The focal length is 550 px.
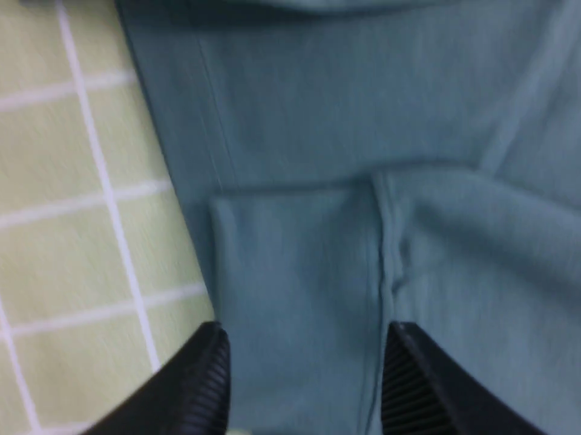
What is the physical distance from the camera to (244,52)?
18.1cm

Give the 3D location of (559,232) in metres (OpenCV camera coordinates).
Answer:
(0.091, 0.005, 0.186)

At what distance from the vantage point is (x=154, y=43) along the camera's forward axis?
18.0 cm

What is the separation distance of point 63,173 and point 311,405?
11.4cm

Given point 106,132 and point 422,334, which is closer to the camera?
point 422,334

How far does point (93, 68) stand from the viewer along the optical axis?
0.181 metres

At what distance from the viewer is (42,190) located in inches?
7.19

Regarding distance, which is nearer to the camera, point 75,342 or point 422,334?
point 422,334

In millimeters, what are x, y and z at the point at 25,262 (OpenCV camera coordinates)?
(-88, 15, 184)

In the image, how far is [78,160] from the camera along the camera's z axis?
18.2cm

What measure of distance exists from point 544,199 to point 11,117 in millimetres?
179

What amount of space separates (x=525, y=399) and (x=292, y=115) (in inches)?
5.00

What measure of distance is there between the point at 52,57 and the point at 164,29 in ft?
0.124

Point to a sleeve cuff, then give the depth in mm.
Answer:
(295, 253), 184 mm

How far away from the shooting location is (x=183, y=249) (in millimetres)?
184

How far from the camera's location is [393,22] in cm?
18.2

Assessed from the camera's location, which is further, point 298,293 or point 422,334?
point 298,293

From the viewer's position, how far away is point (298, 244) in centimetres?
18.4
